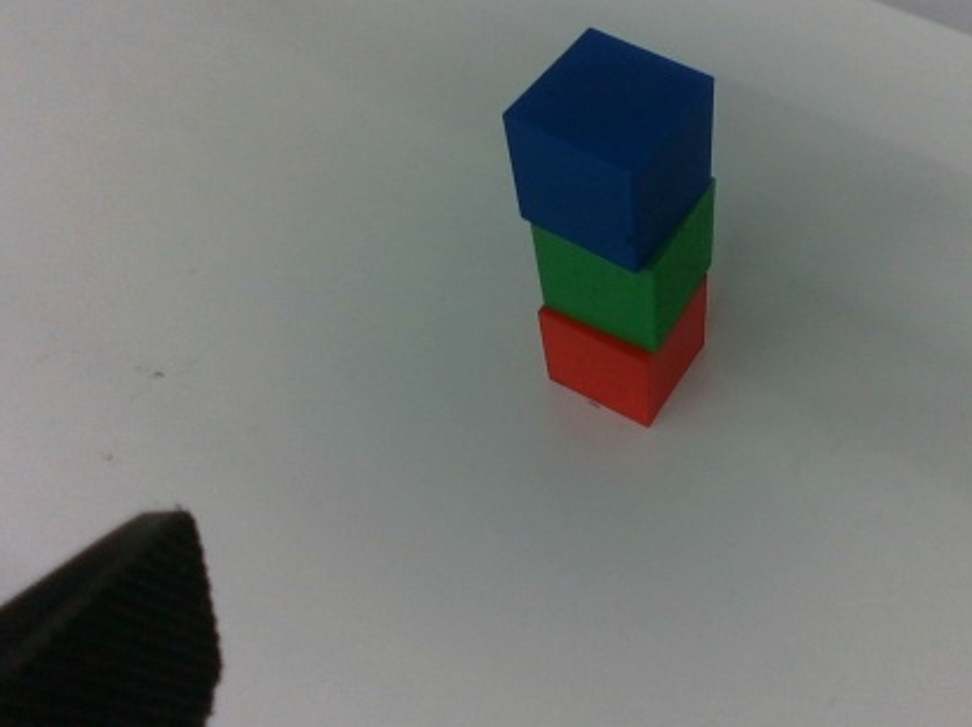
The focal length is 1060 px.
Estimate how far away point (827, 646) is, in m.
0.385
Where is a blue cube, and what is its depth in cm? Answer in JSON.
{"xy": [613, 116], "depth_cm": 33.9}
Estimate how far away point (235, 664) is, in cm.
39.2
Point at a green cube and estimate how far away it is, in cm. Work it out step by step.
Pixel: (618, 301)
Edge pixels: (546, 299), (711, 260)
Size in the image = sqrt((711 - 546)^2 + (299 - 260)^2) = 170 px
Physical size ≈ 6.5 cm
Depth = focal length * physical size / size in the image = 1060 * 6.5 / 170 = 40.5 cm
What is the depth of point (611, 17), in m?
0.593
